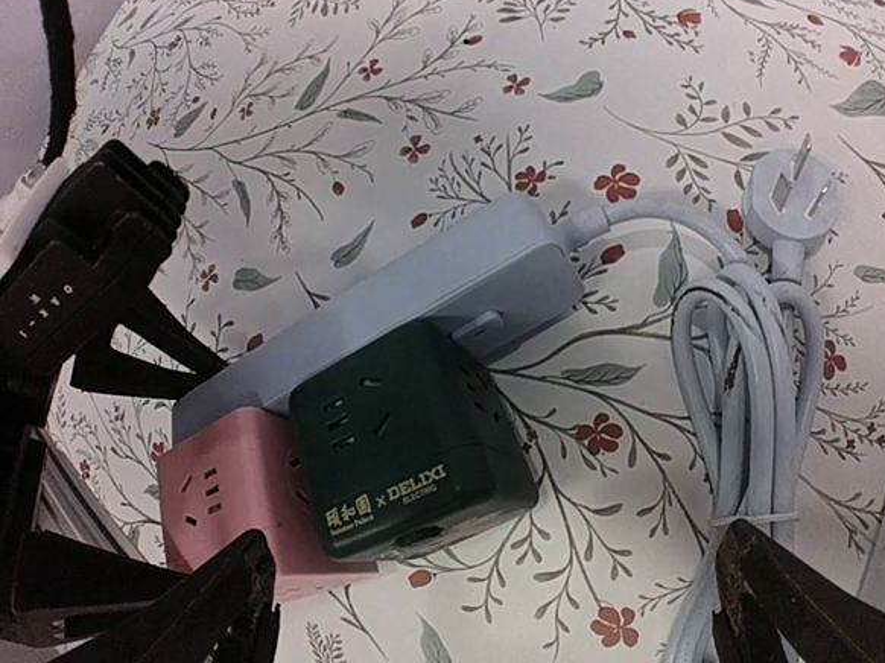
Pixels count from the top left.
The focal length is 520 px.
Panning which way, left or right, would carry the pink cube adapter at (x=231, y=479) out of view before it ever reaches the centre?

right

From this camera angle, which side of the pink cube adapter at (x=231, y=479) should you avoid searching to find the dark cube adapter at (x=414, y=461): right or left?

left

